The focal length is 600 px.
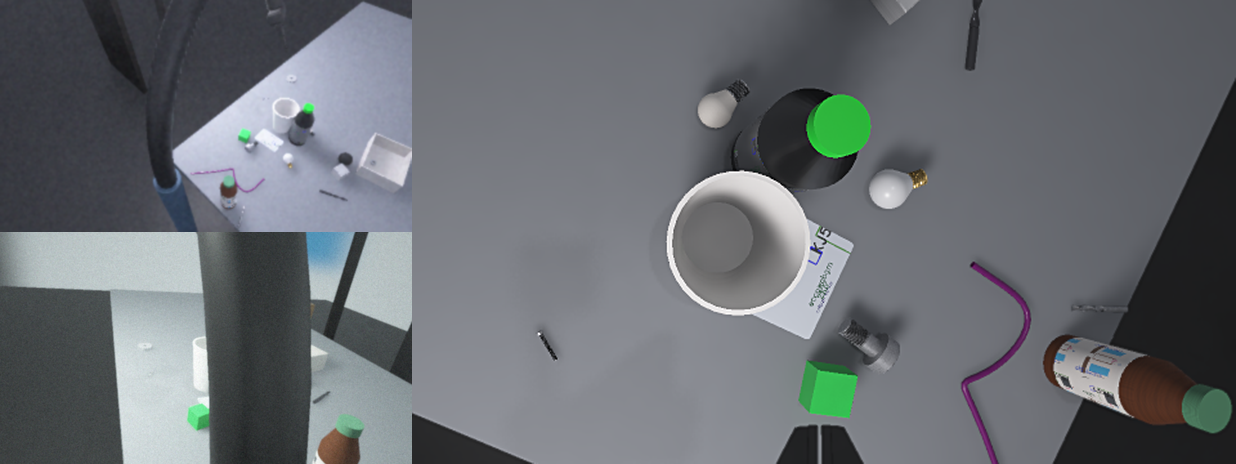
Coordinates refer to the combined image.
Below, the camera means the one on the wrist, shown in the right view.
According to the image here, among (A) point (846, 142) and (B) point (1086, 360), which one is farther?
(B) point (1086, 360)

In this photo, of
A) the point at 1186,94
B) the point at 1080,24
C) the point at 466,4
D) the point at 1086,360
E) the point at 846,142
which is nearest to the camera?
the point at 846,142

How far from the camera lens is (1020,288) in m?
0.54

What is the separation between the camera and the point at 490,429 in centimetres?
41.1

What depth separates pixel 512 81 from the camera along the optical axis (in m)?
0.41

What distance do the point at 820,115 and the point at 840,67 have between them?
203 millimetres

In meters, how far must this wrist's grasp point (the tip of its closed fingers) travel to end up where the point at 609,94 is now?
0.36

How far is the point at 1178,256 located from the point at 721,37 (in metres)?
1.64

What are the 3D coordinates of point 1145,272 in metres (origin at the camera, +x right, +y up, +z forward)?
(0.882, -0.111, 1.635)

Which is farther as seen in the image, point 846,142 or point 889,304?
point 889,304

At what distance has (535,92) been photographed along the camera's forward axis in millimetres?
415

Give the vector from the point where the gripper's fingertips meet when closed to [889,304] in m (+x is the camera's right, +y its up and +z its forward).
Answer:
(0.055, -0.011, 0.354)

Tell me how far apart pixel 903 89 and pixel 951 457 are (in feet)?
1.04

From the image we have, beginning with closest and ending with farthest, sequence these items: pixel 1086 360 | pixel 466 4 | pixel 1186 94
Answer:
pixel 466 4 < pixel 1086 360 < pixel 1186 94

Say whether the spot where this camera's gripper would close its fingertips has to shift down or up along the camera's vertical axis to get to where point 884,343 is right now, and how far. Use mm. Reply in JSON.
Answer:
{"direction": "down", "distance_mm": 40}

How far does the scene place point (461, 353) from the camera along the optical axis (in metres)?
0.41

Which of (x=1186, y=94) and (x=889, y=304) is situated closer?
(x=889, y=304)

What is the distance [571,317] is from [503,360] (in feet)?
0.17

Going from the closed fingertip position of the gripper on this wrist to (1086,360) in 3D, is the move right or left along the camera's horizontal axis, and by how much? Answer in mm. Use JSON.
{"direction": "right", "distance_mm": 220}

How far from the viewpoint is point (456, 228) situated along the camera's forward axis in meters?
0.40

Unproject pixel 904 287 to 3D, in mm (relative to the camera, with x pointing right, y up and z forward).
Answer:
(68, -47, 502)

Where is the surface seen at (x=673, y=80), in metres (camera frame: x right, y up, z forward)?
(-0.111, 0.112, 0.442)

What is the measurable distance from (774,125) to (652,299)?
183mm

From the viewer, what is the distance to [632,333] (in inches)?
17.23

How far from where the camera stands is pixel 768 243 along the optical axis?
0.43 meters

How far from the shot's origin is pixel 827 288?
1.577 ft

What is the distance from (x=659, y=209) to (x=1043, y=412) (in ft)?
1.27
